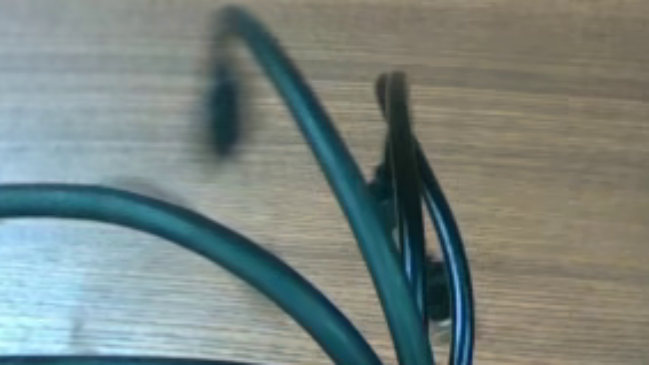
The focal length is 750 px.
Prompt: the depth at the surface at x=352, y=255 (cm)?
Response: Somewhere near 36 cm.

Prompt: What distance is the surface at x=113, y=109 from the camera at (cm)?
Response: I'd say 42 cm.

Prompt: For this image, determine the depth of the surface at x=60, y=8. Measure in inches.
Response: That's 18 in.

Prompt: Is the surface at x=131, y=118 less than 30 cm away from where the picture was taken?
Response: no

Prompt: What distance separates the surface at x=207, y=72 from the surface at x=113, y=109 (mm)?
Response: Approximately 54 mm.

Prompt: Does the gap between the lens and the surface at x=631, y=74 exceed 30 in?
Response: no

